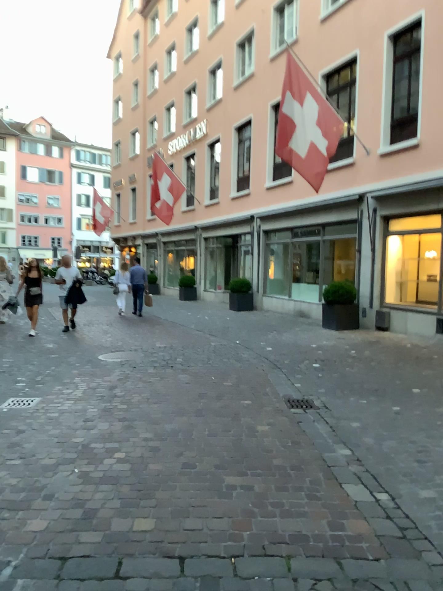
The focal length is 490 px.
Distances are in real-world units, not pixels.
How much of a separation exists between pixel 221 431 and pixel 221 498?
1.16 meters

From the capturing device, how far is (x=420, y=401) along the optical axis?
4820 millimetres

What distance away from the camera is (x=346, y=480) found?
3.12 m

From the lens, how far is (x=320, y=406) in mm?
4734

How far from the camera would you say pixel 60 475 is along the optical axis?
10.1ft

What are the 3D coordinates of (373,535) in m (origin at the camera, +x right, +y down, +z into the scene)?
(0.78, 1.25, 2.49)

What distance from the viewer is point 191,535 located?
243cm

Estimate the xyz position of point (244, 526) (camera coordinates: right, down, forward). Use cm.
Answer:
(12, 122, 252)

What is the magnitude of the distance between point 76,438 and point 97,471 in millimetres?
666

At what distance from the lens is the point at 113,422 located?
4156 millimetres

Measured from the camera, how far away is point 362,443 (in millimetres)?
3768

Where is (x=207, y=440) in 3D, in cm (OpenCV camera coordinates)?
(-10, 116, 374)

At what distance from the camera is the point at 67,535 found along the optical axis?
2414 mm

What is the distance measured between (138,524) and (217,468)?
31.7 inches

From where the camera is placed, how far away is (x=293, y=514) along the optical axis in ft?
8.71
